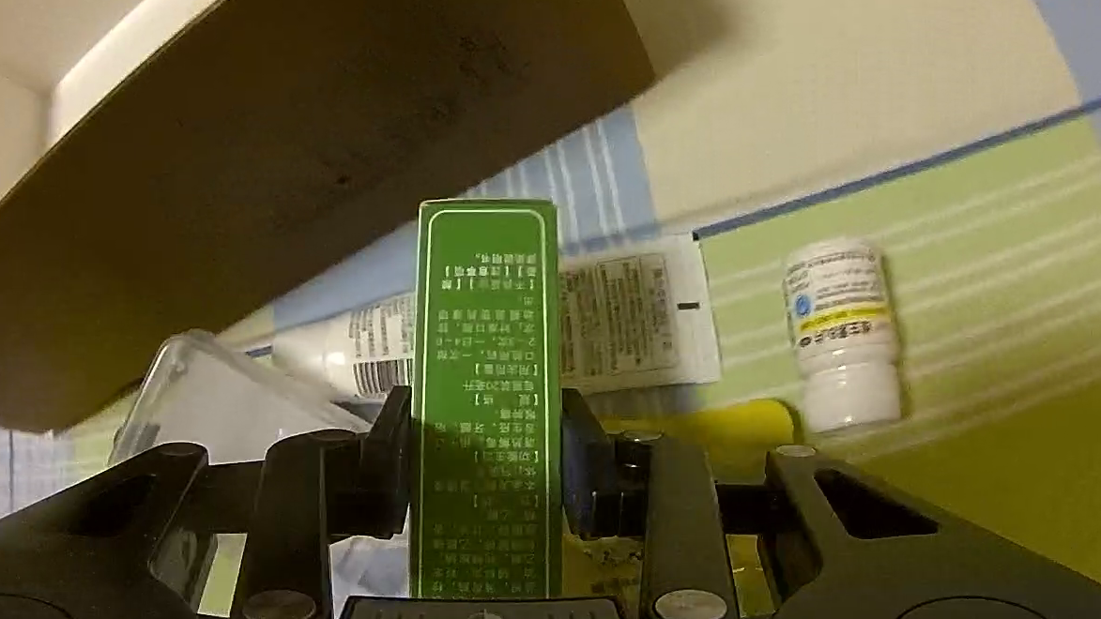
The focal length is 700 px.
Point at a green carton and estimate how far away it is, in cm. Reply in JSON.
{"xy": [488, 339], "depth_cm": 13.4}
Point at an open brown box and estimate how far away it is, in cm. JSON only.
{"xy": [298, 114], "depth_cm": 19.3}
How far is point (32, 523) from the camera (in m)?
0.064
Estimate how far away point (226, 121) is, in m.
0.184
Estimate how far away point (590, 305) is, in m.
0.212
